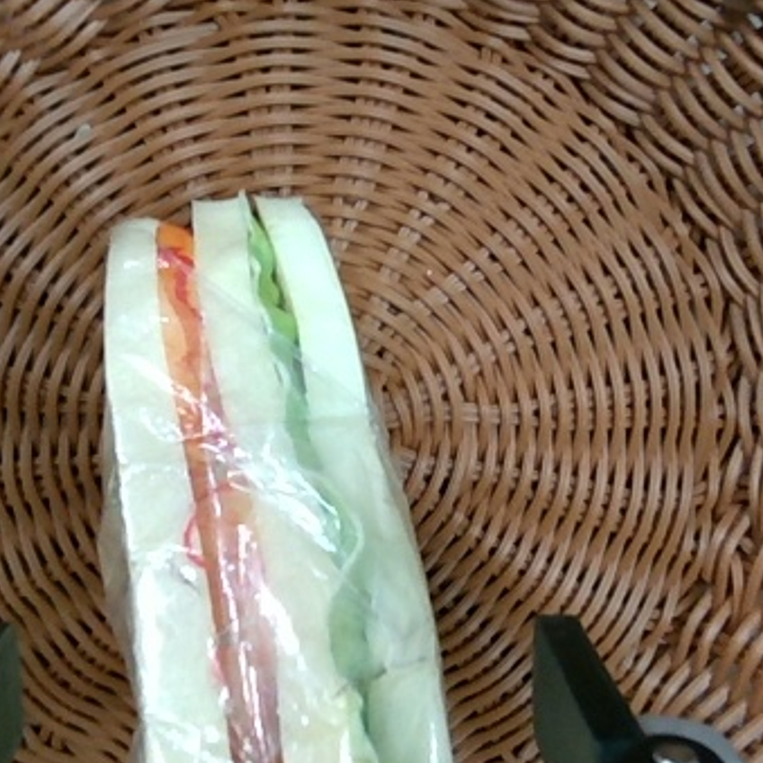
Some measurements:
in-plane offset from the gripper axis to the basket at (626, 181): Right 8.7 cm / up 7.5 cm.
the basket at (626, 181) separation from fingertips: 13.5 cm.
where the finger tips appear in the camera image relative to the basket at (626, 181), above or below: Below.
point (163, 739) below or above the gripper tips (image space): Below.
